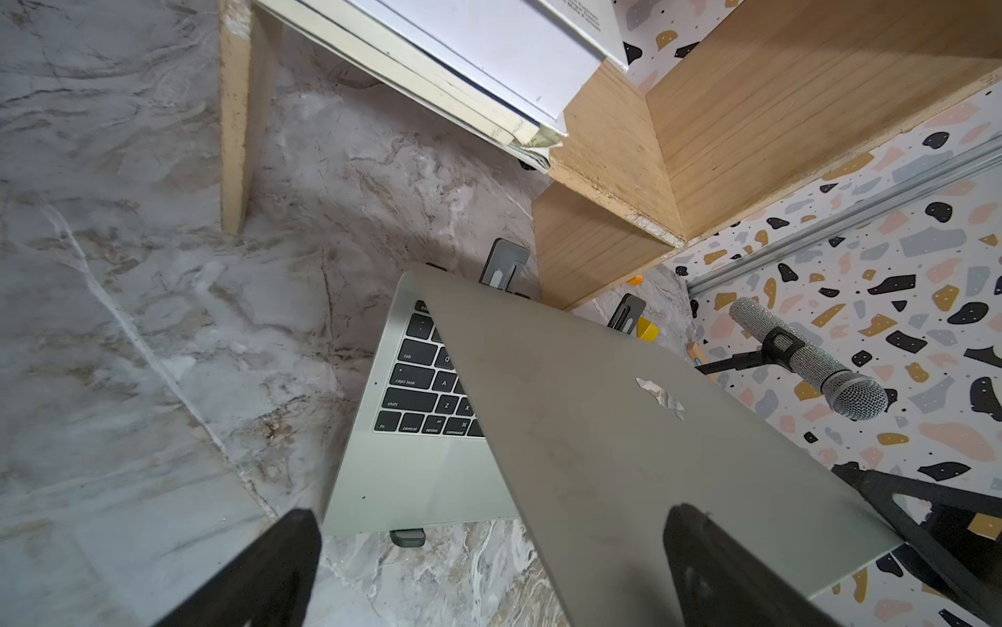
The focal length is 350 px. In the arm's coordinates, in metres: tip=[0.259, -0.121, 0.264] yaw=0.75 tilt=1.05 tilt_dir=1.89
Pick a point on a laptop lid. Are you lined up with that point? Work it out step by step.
Laptop lid: pixel (603, 455)
Spot straight below the gripper: (307, 513)
Error right in the picture ≈ 0.061 m
Error up in the picture ≈ 0.022 m
Picture right, in the arm's axes = (cos(yaw), sin(yaw)) = (cos(0.75), sin(0.75)) = (0.732, 0.682)
Picture up, in the arm's axes = (-sin(yaw), cos(yaw)) = (-0.682, 0.732)
Move = error right * picture right + error up * picture up = 0.061 * (0.732, 0.682) + 0.022 * (-0.682, 0.732) = (0.030, 0.058) m
Target = tip + move = (0.259, -0.121) + (0.030, 0.058) = (0.289, -0.063) m
Length of the move = sqrt(0.030^2 + 0.058^2) = 0.065 m
Lined up (within 0.02 m)? 0.065 >= 0.02, so no
